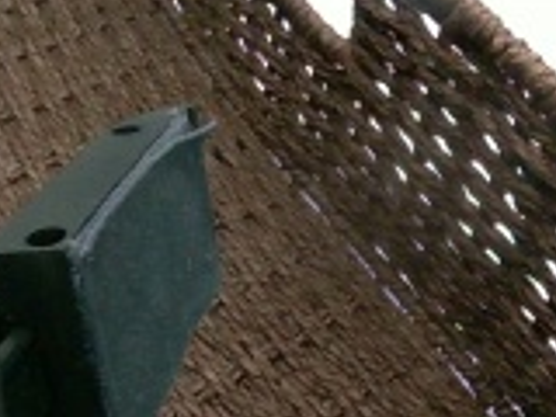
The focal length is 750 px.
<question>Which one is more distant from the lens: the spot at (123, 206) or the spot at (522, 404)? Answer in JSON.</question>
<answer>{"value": "spot at (522, 404)"}</answer>
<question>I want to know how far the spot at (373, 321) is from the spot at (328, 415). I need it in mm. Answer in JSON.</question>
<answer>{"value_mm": 35}</answer>
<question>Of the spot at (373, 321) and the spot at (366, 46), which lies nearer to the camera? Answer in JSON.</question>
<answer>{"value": "spot at (366, 46)"}</answer>
